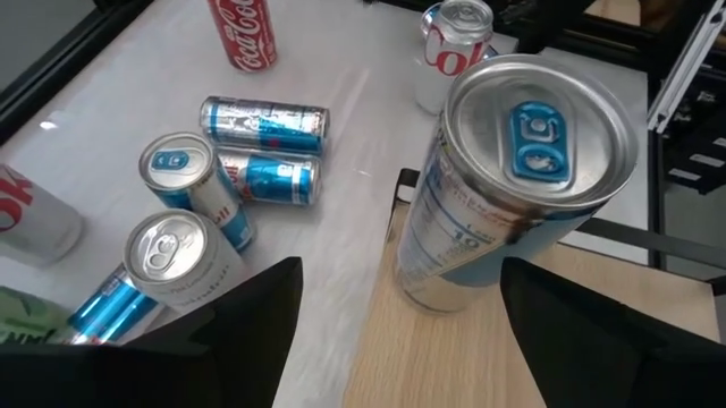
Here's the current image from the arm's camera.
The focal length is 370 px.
In this picture, how far from the camera is the silver can located at (x=498, y=194)? No need to be exact.
0.10 meters
the depth at point (x=339, y=252)? No need to be exact.
0.38 meters
What's the depth of point (x=515, y=237) in this frame? No need to be exact.
0.11 meters
Tell me the distance between point (x=339, y=252) and the silver can located at (x=498, y=194). No need to be exact.
0.29 meters
Checking: how far is point (x=512, y=99) from my camera right now? No need to be exact.
0.10 meters
Range to point (x=422, y=308)? No need to be exact.
0.20 meters
Which of these two is further from the camera: point (x=467, y=381), point (x=279, y=168)?
point (x=279, y=168)
